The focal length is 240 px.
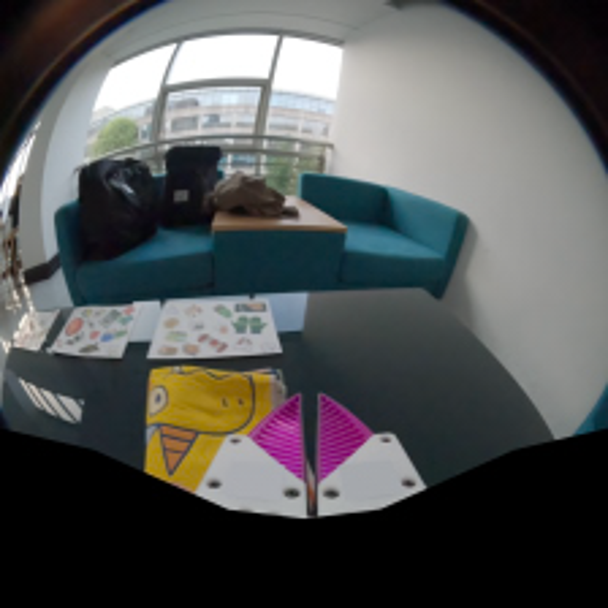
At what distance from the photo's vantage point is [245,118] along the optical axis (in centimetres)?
200.5

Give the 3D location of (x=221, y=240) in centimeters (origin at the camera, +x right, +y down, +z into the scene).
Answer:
(-26.1, -19.8, 69.5)

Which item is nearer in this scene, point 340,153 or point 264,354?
point 264,354

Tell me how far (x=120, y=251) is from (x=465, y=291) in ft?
4.981

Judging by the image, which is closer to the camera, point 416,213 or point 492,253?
point 492,253

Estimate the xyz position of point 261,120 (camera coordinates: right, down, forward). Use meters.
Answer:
(-0.481, -2.060, 2.049)

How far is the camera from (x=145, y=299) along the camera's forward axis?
0.692m

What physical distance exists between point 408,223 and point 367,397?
48.22 inches

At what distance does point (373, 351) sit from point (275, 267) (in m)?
0.509

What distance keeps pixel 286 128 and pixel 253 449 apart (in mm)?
2924

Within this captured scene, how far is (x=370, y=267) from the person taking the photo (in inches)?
35.71

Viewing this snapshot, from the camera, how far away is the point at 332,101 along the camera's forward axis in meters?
2.031

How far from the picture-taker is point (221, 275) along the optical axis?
2.476ft

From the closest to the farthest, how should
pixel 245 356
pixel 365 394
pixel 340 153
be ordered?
pixel 365 394 → pixel 245 356 → pixel 340 153

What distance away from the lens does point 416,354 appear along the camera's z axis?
379 millimetres

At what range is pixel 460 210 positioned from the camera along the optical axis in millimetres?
948

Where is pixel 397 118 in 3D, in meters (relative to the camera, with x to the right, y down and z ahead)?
(0.661, -1.316, 1.184)

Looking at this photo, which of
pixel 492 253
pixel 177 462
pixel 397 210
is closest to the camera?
pixel 177 462

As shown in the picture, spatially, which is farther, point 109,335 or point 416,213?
point 416,213

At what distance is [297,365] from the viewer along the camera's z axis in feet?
1.098

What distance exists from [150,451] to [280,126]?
2.927 m

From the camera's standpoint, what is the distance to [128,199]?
0.633 meters

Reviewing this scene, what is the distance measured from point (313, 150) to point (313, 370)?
8.986 ft
